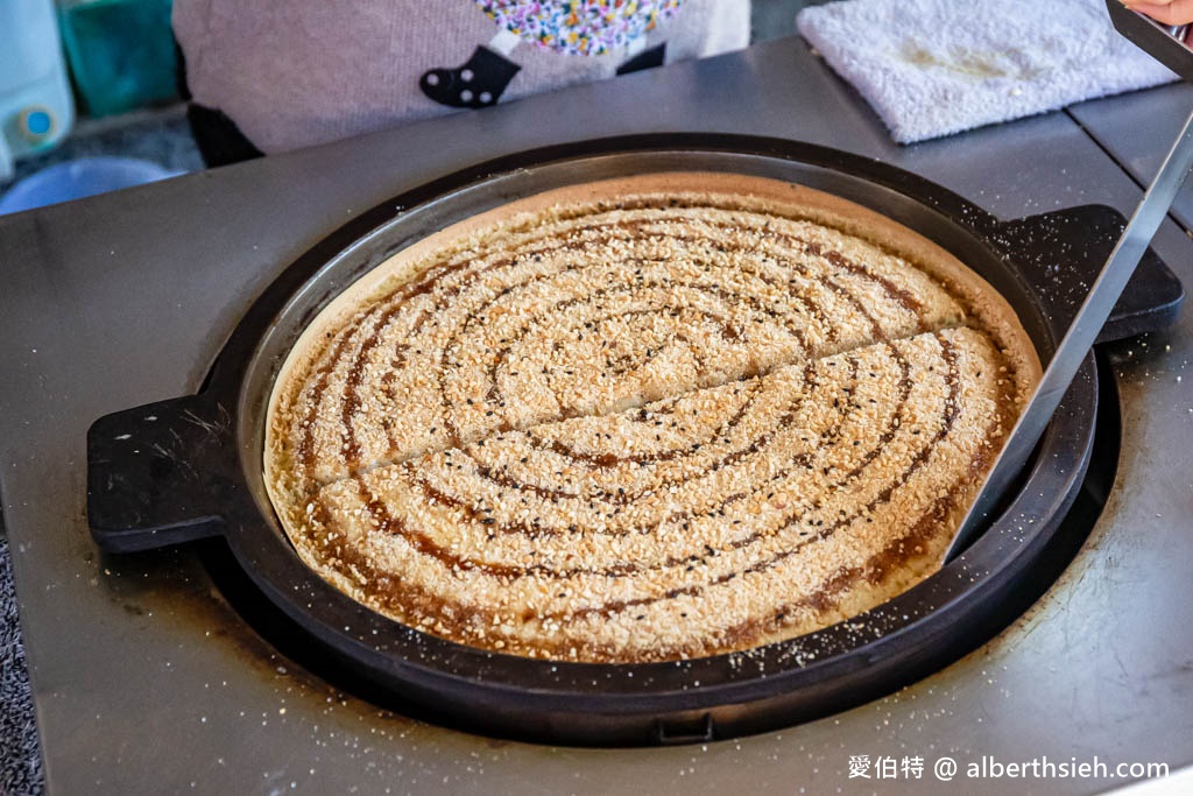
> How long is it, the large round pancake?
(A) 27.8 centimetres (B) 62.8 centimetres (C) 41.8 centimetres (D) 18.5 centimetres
C
